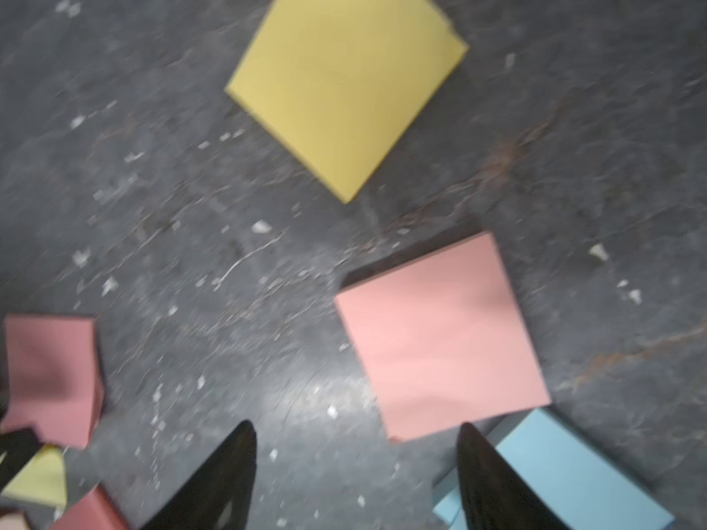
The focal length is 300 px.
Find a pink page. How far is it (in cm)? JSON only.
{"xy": [433, 321], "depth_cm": 14.9}
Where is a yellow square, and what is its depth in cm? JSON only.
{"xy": [344, 65], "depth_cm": 13.4}
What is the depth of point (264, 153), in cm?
15.8
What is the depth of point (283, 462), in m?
0.19
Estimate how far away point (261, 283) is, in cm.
17.3
